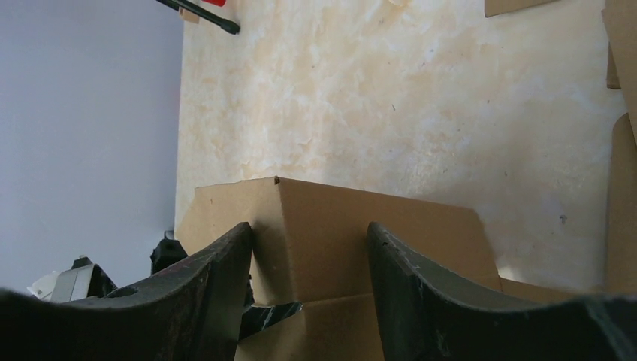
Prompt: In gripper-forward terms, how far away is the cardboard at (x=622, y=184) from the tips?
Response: Around 3.3 cm.

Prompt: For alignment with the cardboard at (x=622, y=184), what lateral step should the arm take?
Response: Right by 17.2 cm.

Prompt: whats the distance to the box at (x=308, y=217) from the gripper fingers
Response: Around 1.5 cm.

